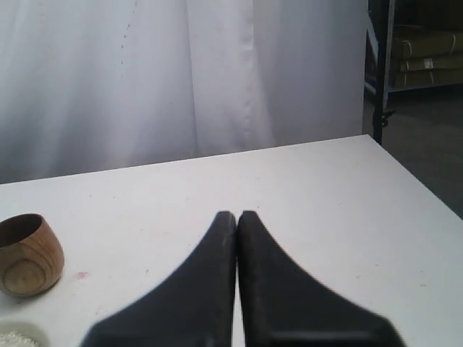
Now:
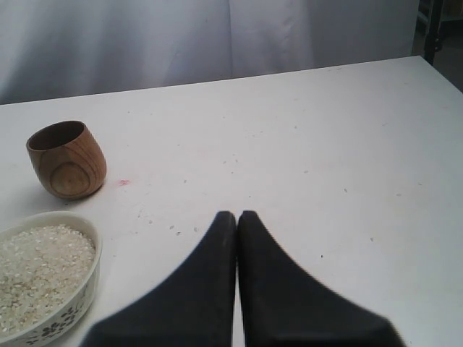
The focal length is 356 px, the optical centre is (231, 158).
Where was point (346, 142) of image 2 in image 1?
[307, 221]
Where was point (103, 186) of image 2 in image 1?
[59, 280]
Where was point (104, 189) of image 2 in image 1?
[60, 284]
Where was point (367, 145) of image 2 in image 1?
[327, 224]
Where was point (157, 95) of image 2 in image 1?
[121, 176]
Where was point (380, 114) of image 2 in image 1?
[337, 192]
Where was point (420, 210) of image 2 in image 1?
[381, 291]
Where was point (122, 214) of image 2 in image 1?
[79, 312]
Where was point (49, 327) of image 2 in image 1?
out of view
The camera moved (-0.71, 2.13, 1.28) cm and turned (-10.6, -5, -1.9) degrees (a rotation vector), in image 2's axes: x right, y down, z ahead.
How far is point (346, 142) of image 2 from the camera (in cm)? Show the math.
Same point in image 1: (307, 221)
Lens distortion: small
Without the rotation = (307, 221) rotated by (10.6, 5, 1.9) degrees = (338, 158)
Disparity in y = 158 - 142 = 16 px
Pixels from centre = 158 - 158 = 0 px
Depth = (focal length * move down - pixels from centre * move ahead) / disparity = (356 * 2.13 - 0 * 1.28) / 16 = (758.28 - 0) / 16 = 758.28 / 16 = 47.4 cm
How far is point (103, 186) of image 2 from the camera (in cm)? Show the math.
Same point in image 1: (59, 280)
Lens distortion: small
Without the rotation = (59, 280) rotated by (10.6, 5, 1.9) degrees = (100, 202)
Disparity in y = 202 - 186 = 16 px
Pixels from centre = 202 - 158 = 44 px
Depth = (focal length * move down - pixels from centre * move ahead) / disparity = (356 * 2.13 - 44 * 1.28) / 16 = (758.28 - 56.32) / 16 = 701.96 / 16 = 43.9 cm
